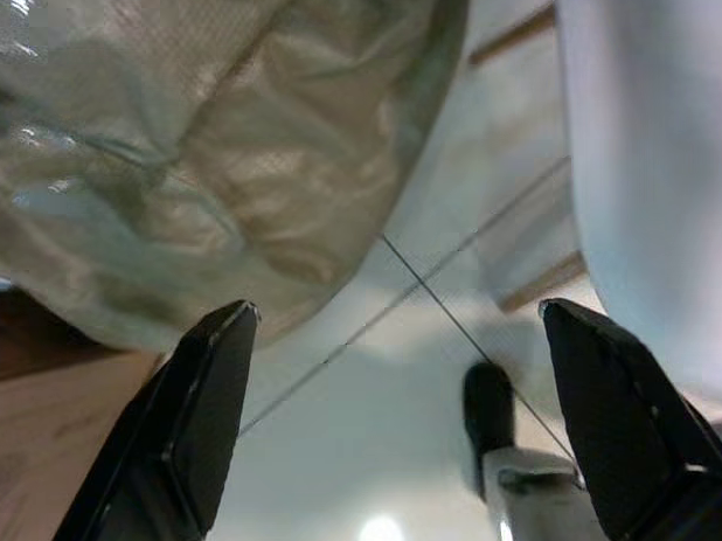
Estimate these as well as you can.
Q: Please report the distance between the lens and pixel [637, 354].
A: Around 81 millimeters.
Q: camera to pixel [688, 500] distance pls
A: Around 67 millimeters.
Q: Measure pixel [637, 354] to pixel [575, 186], straight line.
A: Around 246 millimeters.
Q: Camera distance of pixel [575, 186]?
A: Around 300 millimeters.
